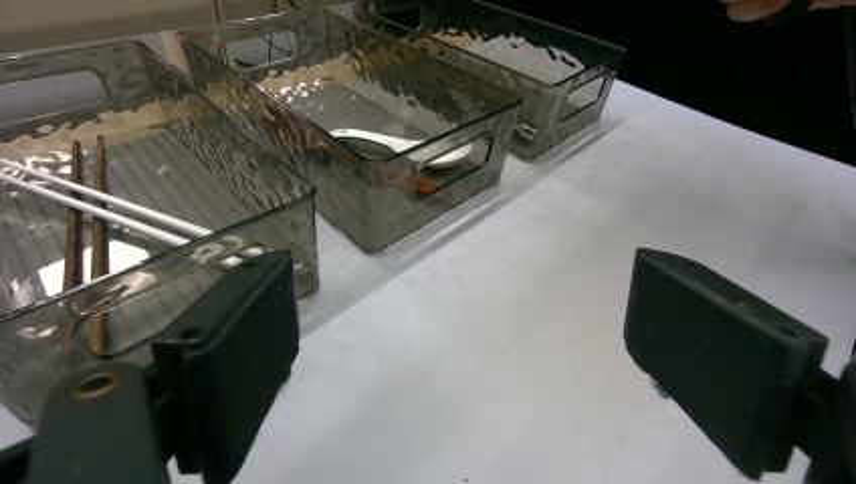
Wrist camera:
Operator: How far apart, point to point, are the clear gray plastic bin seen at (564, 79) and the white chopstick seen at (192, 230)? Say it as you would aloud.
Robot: thirty-one centimetres
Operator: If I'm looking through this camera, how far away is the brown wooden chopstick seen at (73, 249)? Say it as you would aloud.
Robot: twenty-seven centimetres
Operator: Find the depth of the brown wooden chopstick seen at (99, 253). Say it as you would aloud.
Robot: twenty-seven centimetres
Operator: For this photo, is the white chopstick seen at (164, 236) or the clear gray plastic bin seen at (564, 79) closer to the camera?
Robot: the white chopstick
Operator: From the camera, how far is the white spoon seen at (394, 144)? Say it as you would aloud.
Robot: thirty-eight centimetres
